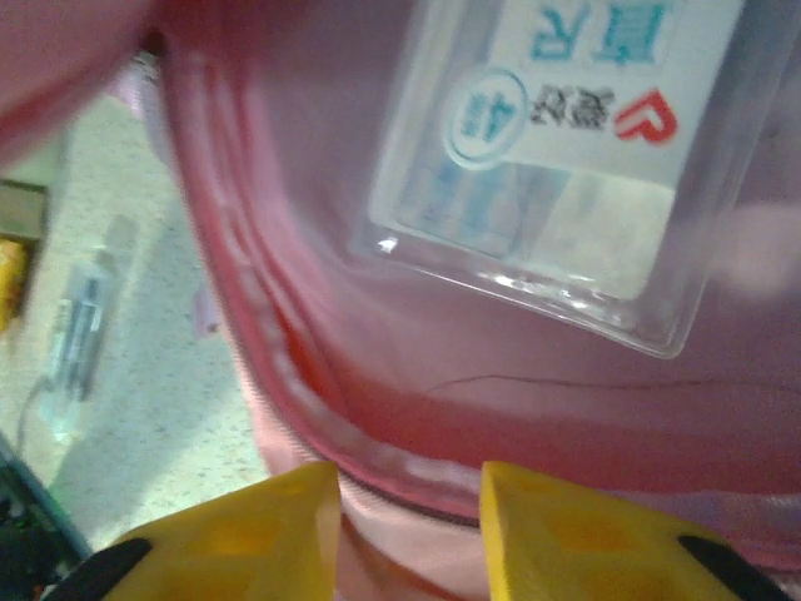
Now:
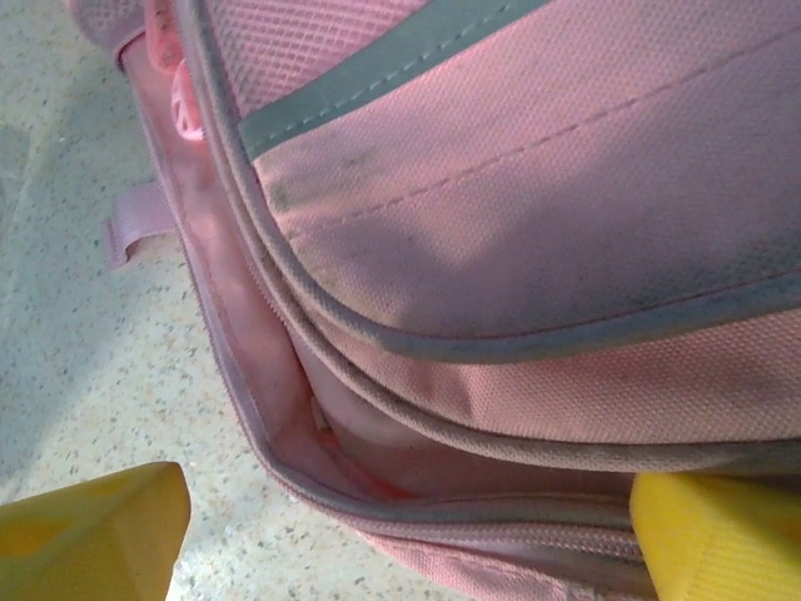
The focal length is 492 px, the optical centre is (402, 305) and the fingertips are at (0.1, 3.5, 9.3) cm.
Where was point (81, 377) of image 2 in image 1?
[177, 435]
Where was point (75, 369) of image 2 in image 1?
[171, 428]
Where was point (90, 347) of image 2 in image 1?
[184, 408]
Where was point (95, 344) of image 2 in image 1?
[188, 406]
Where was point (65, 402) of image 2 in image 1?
[164, 457]
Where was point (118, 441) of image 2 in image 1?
[206, 495]
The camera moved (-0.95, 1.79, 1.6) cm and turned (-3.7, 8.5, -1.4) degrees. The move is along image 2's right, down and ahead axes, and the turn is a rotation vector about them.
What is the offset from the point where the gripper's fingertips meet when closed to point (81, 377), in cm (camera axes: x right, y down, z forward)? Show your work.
Same point in image 1: (177, 435)
Lens distortion: small
Corrected for the turn = (177, 435) rotated by (3.7, -8.5, 1.4) degrees = (83, 404)
Parallax in y = 404 - 377 = 27 px
Pixels from centre = 404 - 305 = 99 px
Depth = (focal length * move down - pixels from centre * move ahead) / parallax = (492 * 1.79 - 99 * 1.6) / 27 = (880.68 - 158.4) / 27 = 722.28 / 27 = 26.8 cm
Right of the camera: about -17.7 cm
Down from the camera: about 4.0 cm
From the fingertips = (right, down, depth) - fingertips = (-17.7, 4.0, 26.8) - (0.1, 3.5, 9.3) = (-17.8, 0.5, 17.5) cm
Between the fingers? no
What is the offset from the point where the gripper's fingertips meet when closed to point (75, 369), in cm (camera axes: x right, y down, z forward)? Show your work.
Same point in image 1: (171, 428)
Lens distortion: small
Corrected for the turn = (171, 428) rotated by (3.7, -8.5, 1.4) degrees = (76, 397)
Parallax in y = 397 - 369 = 28 px
Pixels from centre = 397 - 305 = 92 px
Depth = (focal length * move down - pixels from centre * move ahead) / parallax = (492 * 1.79 - 92 * 1.6) / 28 = (880.68 - 147.2) / 28 = 733.48 / 28 = 26.2 cm
Right of the camera: about -17.6 cm
Down from the camera: about 3.5 cm
From the fingertips = (right, down, depth) - fingertips = (-17.6, 3.5, 26.2) - (0.1, 3.5, 9.3) = (-17.7, 0.0, 16.9) cm
Between the fingers? no
